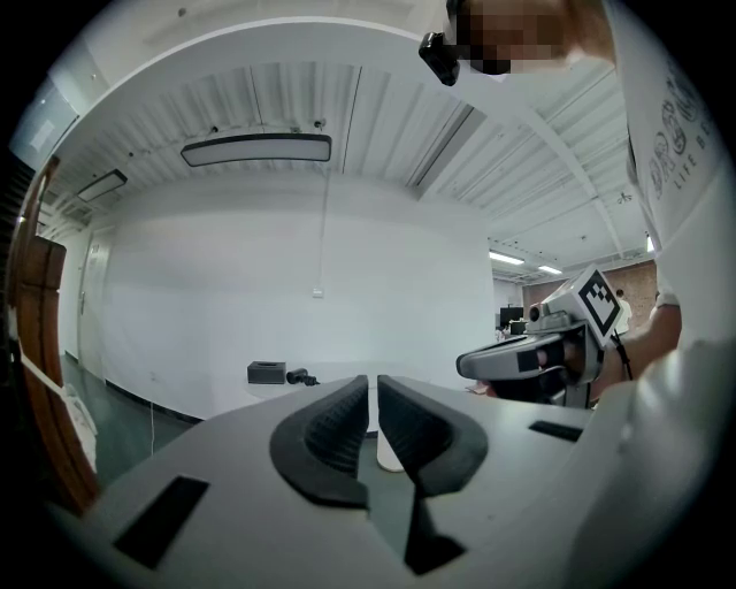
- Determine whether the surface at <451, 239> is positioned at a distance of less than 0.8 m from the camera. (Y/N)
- N
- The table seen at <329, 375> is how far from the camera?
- roughly 1.06 m
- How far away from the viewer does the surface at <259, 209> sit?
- roughly 1.37 m
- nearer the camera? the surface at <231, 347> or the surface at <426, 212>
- the surface at <231, 347>
